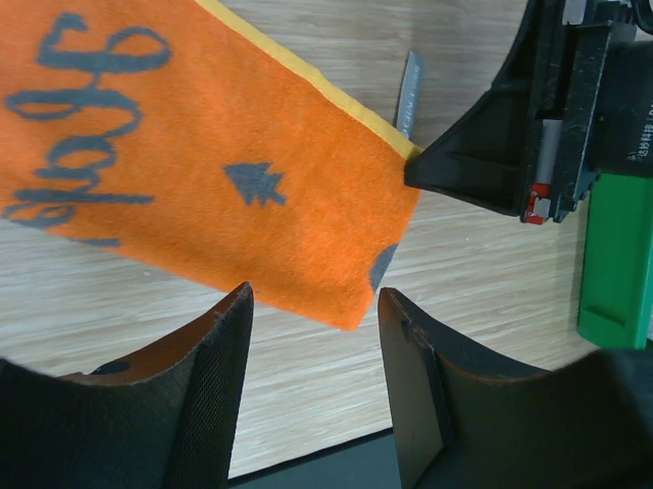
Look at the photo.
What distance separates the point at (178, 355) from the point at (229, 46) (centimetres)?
Roughly 17.9 cm.
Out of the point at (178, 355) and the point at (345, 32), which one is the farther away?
The point at (345, 32).
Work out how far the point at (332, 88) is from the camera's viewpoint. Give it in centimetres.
Roughly 23.3 cm.
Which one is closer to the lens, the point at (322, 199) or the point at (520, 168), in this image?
The point at (520, 168).
